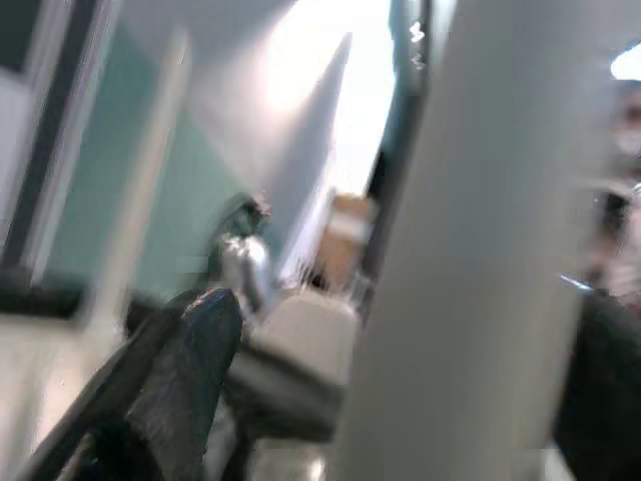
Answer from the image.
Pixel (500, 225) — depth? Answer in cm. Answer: Around 6.5 cm.
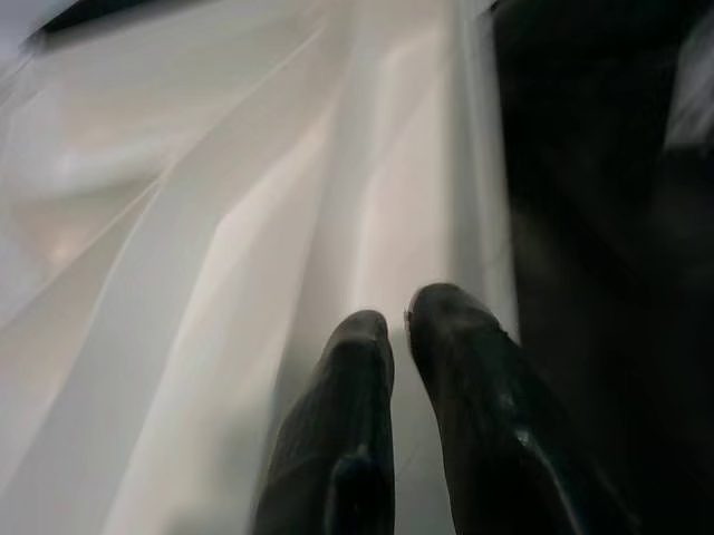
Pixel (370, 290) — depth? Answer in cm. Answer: Around 15.1 cm.
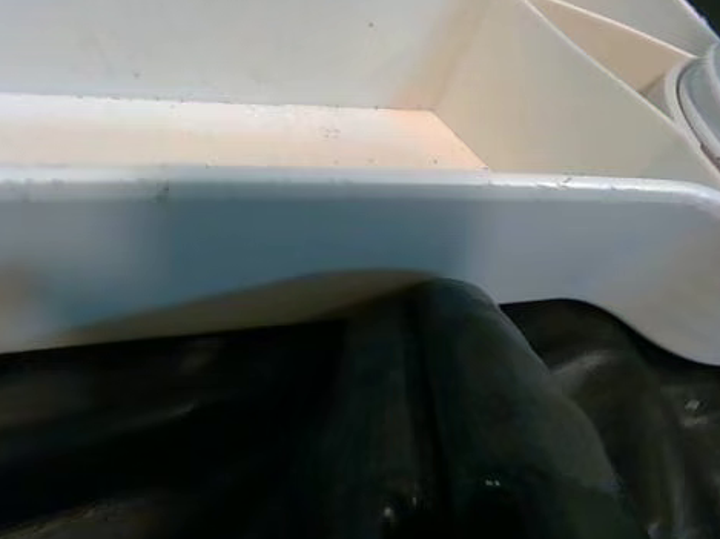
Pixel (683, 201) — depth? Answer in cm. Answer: Around 9.2 cm.
